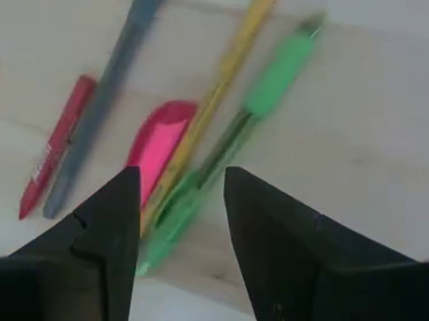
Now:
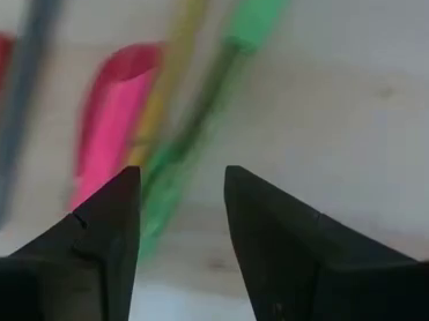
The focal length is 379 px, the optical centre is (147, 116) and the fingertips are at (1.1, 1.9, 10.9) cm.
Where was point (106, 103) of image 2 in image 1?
[151, 137]
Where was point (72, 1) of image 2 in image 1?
[141, 63]
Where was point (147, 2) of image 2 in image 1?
[191, 72]
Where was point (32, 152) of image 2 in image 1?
[94, 165]
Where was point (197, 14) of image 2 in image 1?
[224, 86]
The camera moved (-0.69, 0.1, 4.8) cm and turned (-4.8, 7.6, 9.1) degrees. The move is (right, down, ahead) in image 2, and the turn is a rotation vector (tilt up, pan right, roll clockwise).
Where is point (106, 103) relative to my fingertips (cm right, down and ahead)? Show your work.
Match in image 1: (151, 137)
Lens distortion: small
Corrected for the turn = (151, 137) rotated by (4.8, -7.6, -9.1) degrees = (101, 108)
Disparity in x = 101 - 106 = -5 px, too small to triangulate
Estimated depth ≈ 12.3 cm
Right of the camera = (x - centre x) × depth / focal length = (106 - 147) × 12.3 / 379 = -1.3 cm
Down from the camera = (y - centre y) × depth / focal length = (103 - 116) × 12.3 / 379 = -0.4 cm
From the fingertips = (right, down, depth) - fingertips = (-1.3, -0.4, 12.3) - (1.1, 1.9, 10.9) = (-2.4, -2.3, 1.4) cm
If I closed now, would that point be between the fingertips? no
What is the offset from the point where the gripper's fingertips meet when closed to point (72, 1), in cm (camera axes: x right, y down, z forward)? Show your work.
Match in image 1: (141, 63)
Lens distortion: small
Corrected for the turn = (141, 63) rotated by (4.8, -7.6, -9.1) degrees = (79, 35)
Disparity in y = 35 - 1 = 34 px
Pixels from centre = 35 - 116 = -81 px
Depth = (focal length × move down - pixels from centre × move ahead) / disparity = (379 × 0.1 - (-81) × 4.8) / 34 = (37.9 - (-388.8)) / 34 = 426.7 / 34 = 12.5 cm
Right of the camera = (x - centre x) × depth / focal length = (72 - 147) × 12.5 / 379 = -2.5 cm
Down from the camera = (y - centre y) × depth / focal length = (1 - 116) × 12.5 / 379 = -3.8 cm
From the fingertips = (right, down, depth) - fingertips = (-2.5, -3.8, 12.5) - (1.1, 1.9, 10.9) = (-3.6, -5.7, 1.6) cm
If I closed now, would that point be between the fingertips? no
